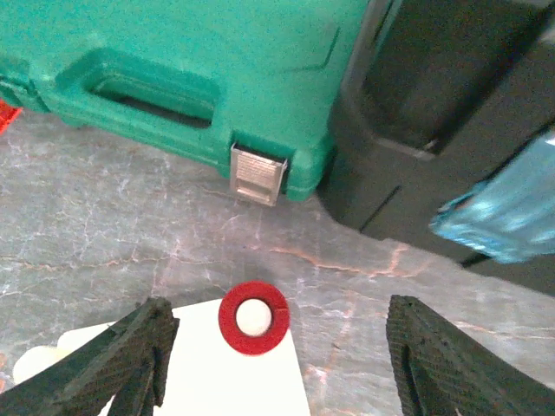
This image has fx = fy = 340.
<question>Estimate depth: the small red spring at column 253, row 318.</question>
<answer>Around 5.3 inches.</answer>
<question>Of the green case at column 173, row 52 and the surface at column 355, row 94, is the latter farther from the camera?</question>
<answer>No.</answer>
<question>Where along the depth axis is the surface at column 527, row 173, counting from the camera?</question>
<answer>4.3 inches, roughly.</answer>
